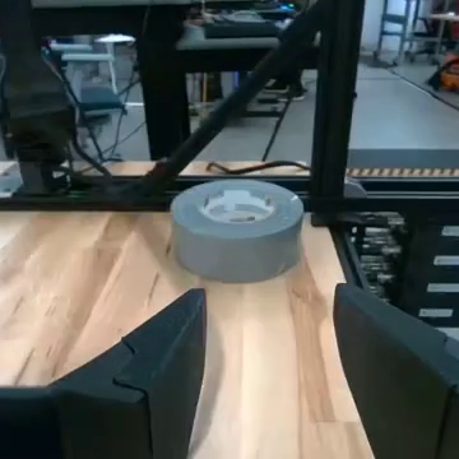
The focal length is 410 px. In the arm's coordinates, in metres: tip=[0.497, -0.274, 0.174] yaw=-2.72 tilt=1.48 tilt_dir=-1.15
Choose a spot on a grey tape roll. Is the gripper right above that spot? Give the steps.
Grey tape roll: at (237, 230)
Where the gripper would land: below the picture
Gap right in the picture ≈ -0.012 m
Gap up in the picture ≈ 0.267 m
Picture right, in the arm's axes = (cos(yaw), sin(yaw)) = (cos(-2.72), sin(-2.72)) = (-0.912, -0.409)
Picture up, in the arm's axes = (-sin(yaw), cos(yaw)) = (0.409, -0.912)
Move = gap right × picture right + gap up × picture up = -0.012 × (-0.912, -0.409) + 0.267 × (0.409, -0.912) = (0.120, -0.239) m
Target = tip + move = (0.497, -0.274) + (0.120, -0.239) = (0.617, -0.513) m
Distance to move = √(0.120² + (-0.239)²) = 0.267 m
Lined up (within 0.02 m)? 0.267 ≥ 0.02, so no
